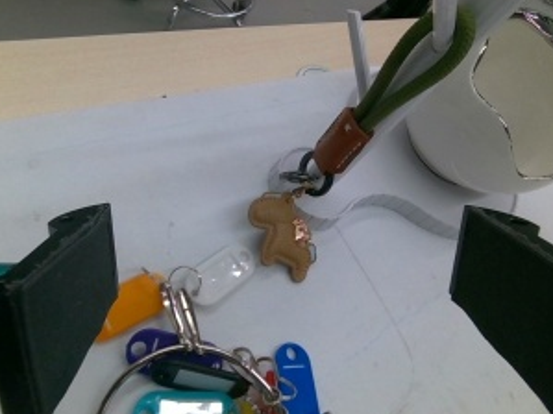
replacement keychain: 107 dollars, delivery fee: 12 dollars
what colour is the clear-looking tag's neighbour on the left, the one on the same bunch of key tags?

orange

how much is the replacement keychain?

the replacement keychain is 107 dollars.

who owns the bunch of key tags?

can't tell from the photo

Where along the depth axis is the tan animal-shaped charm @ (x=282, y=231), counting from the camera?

Approximately 9.5 in

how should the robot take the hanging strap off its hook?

grip the cord loop gently and lift it up and off the hook without yanking on the little charm.

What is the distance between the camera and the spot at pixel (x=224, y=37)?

Approximately 13.9 in

